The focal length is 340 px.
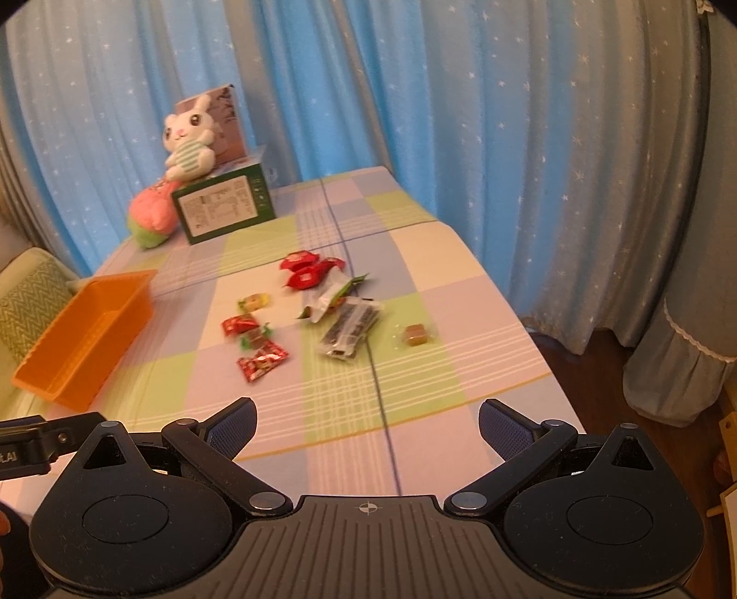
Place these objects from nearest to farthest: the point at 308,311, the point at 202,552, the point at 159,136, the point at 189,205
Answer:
the point at 202,552
the point at 308,311
the point at 189,205
the point at 159,136

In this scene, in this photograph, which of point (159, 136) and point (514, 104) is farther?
point (159, 136)

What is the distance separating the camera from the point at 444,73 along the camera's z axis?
28.18 inches

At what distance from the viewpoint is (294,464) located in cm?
27.7

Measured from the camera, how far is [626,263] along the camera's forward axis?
0.96 metres

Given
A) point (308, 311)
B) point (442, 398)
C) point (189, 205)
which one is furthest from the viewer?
point (189, 205)

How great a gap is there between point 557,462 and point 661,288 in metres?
1.36

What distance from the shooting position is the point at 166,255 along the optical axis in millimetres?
659

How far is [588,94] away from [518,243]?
0.57 m

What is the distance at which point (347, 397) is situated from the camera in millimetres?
324

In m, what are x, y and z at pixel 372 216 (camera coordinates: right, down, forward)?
(0.008, -0.186, 0.613)

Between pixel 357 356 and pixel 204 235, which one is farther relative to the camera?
pixel 204 235

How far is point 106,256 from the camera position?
1204 millimetres

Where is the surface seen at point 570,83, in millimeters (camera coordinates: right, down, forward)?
(561, -650, 658)

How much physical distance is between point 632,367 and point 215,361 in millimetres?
1363

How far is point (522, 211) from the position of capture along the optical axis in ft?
3.25

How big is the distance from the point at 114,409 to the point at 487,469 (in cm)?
43.6

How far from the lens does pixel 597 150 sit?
75.0 centimetres

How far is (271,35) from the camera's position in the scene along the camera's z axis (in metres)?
0.63

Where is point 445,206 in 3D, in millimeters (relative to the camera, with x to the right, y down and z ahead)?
(237, -344, 1004)

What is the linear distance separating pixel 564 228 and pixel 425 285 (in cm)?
83.5

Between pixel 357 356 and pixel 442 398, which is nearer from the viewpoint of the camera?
pixel 442 398

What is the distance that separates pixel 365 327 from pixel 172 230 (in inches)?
24.69
